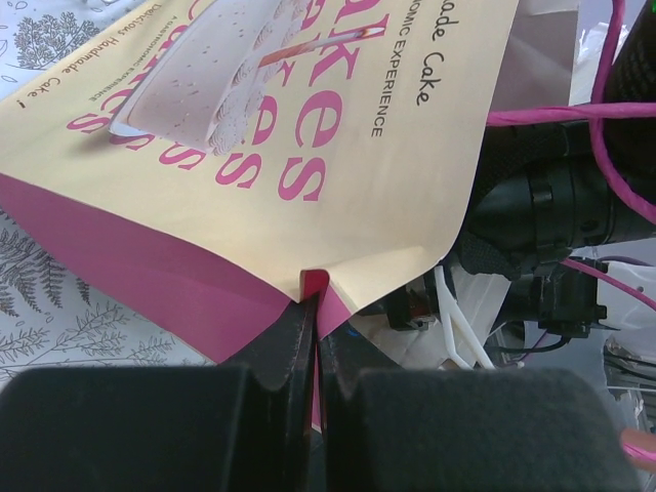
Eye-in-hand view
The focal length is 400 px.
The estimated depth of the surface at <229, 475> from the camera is 0.031 metres.
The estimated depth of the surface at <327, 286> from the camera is 0.114 metres.
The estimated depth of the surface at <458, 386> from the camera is 0.032 metres.
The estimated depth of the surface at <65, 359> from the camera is 0.283 metres.
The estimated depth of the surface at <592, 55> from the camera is 0.330 metres.
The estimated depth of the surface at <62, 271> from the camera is 0.287 metres.
